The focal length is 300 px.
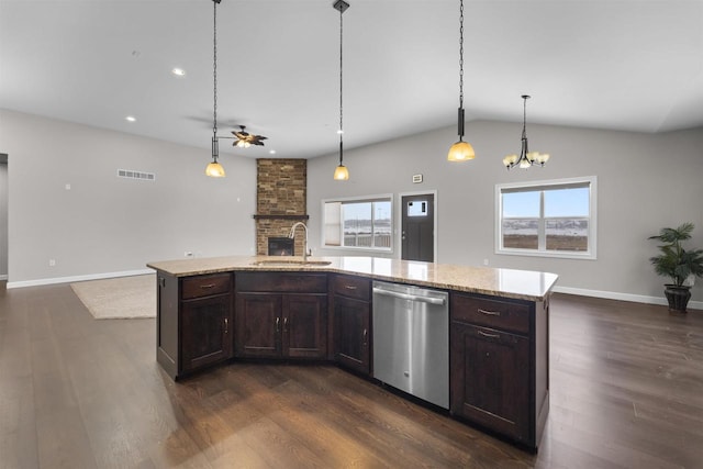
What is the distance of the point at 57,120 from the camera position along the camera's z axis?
5855mm

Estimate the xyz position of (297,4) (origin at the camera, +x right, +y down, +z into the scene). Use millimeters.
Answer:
(-507, -2140, 2832)

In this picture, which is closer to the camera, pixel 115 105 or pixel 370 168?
pixel 115 105

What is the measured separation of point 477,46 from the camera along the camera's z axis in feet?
10.4

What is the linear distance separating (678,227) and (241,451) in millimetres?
6202

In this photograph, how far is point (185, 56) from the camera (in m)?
3.71

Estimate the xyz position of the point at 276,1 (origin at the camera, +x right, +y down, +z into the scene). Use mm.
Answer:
(-691, -2139, 2791)

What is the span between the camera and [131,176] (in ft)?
22.2

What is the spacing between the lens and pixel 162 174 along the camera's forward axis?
7184 mm

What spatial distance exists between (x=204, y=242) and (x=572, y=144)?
325 inches

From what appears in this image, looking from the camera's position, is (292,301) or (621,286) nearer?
(292,301)

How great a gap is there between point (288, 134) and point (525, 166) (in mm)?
4673

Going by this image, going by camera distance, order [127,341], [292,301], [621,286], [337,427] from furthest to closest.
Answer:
1. [621,286]
2. [127,341]
3. [292,301]
4. [337,427]

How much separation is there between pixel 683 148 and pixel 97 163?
10.3 m

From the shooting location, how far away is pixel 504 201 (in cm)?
585

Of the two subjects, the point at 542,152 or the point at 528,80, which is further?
the point at 542,152

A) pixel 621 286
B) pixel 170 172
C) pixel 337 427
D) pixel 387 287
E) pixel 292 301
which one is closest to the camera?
pixel 337 427

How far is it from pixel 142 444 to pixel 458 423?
181cm

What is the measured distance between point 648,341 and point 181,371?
4.50 metres

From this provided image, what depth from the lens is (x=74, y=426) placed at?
5.88ft

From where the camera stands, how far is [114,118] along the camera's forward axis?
5754 mm

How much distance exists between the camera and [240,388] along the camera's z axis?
2.27m

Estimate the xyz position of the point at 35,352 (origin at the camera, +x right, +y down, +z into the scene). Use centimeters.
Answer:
(-293, 109, 282)
